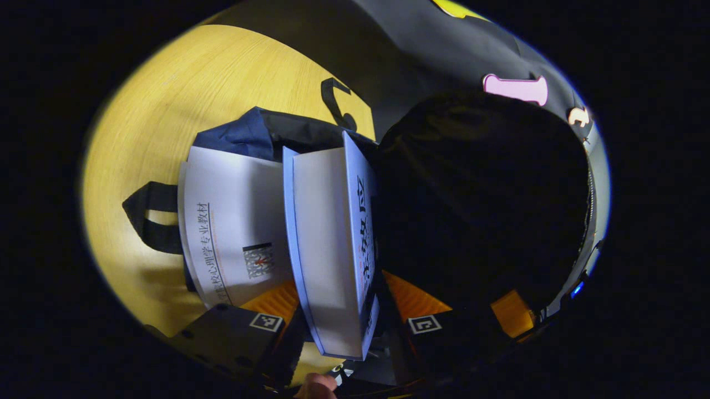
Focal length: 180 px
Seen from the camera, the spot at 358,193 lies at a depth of 90mm.
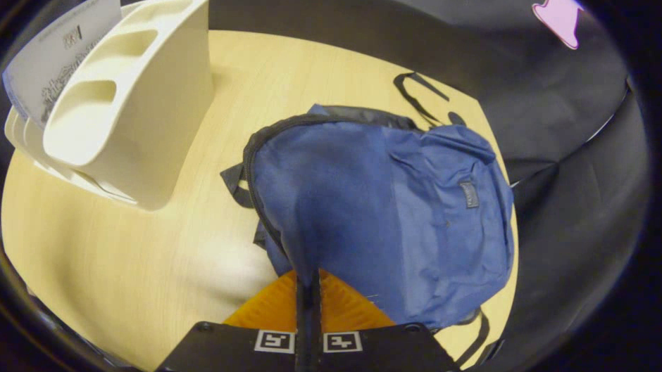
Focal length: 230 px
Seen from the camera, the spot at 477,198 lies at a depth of 313mm.
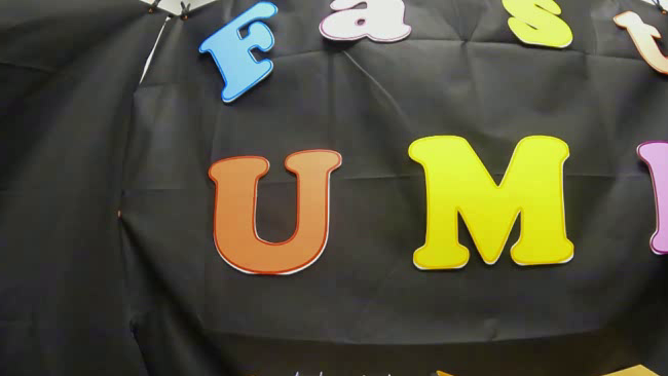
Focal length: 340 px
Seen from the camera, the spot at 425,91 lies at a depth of 724mm.
